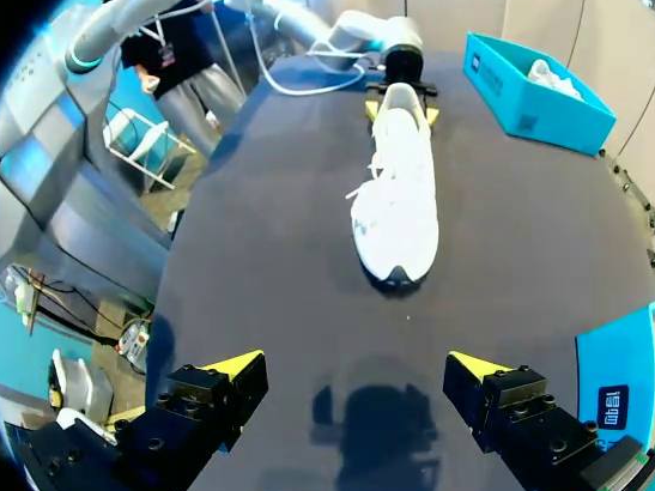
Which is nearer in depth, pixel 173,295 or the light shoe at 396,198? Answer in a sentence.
Of pixel 173,295 and the light shoe at 396,198, the camera is closer to the light shoe at 396,198.
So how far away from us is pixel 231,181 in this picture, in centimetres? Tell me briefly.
The z-distance from the camera to pixel 231,181 is 44.6 cm.
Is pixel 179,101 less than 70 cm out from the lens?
No
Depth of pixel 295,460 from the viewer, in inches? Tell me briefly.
Pixel 295,460 appears at a camera distance of 8.3 in.
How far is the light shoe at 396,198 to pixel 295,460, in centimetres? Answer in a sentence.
The vector from the light shoe at 396,198 to pixel 295,460 has a length of 32.1 cm.
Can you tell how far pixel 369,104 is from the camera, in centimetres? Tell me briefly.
The z-distance from the camera to pixel 369,104 is 38.4 cm.
